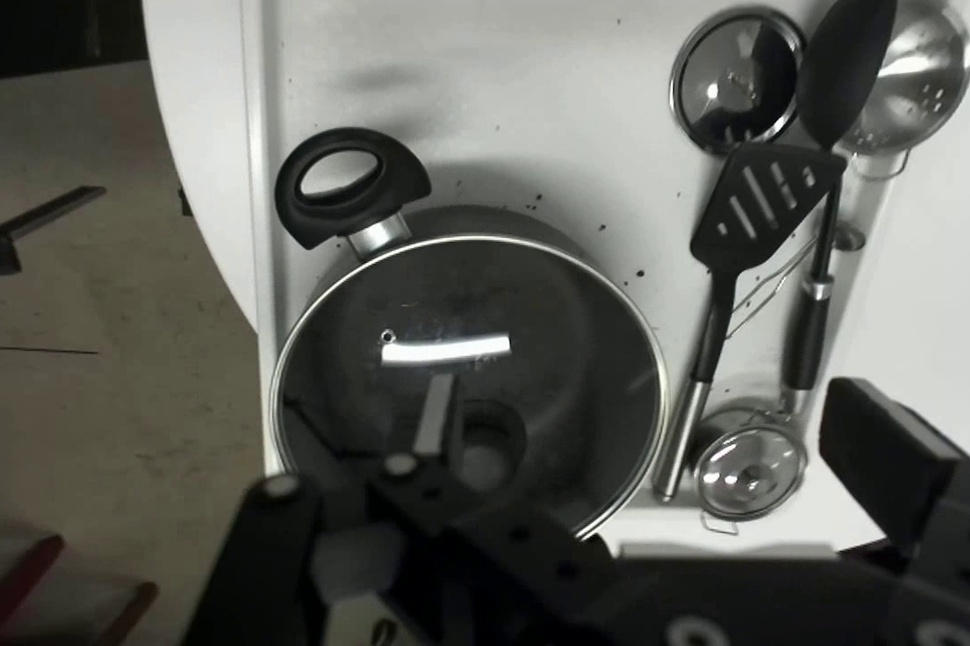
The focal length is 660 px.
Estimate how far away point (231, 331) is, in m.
1.314
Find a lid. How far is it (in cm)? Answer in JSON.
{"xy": [740, 56], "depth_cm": 45.1}
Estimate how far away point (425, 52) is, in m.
0.434
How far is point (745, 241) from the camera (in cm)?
50.6
